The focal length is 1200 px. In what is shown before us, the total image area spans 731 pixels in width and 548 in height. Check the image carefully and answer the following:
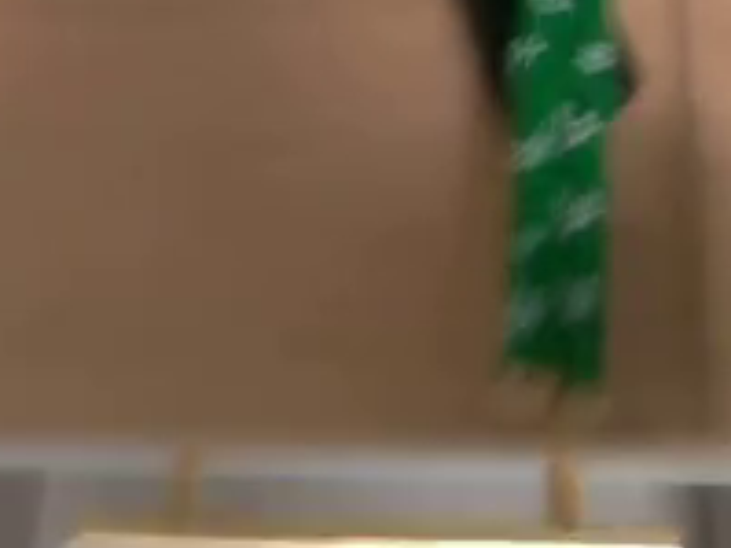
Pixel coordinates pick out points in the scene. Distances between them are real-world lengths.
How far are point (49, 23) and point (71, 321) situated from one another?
0.156 ft

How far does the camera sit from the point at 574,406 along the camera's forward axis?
0.17 m

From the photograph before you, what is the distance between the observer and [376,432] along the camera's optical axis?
0.17 m

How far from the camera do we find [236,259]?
6.81 inches

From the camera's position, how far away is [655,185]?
0.18 meters

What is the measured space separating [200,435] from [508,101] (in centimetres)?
6.6

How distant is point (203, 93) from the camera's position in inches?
7.10

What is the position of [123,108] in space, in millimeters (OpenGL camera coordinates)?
(-37, 25, -179)

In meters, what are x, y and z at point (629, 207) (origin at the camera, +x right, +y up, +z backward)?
(0.038, 0.010, -0.176)

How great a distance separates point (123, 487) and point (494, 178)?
69 mm

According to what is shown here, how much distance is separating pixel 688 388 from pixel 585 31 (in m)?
0.05

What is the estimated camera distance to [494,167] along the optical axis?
178mm

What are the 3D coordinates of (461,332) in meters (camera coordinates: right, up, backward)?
(0.013, -0.008, -0.171)

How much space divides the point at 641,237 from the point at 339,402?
0.05 m

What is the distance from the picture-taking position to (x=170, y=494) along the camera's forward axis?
16.9cm

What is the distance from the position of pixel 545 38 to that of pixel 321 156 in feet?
0.12

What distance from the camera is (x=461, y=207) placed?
0.576 ft

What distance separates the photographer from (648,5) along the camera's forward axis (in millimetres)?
185
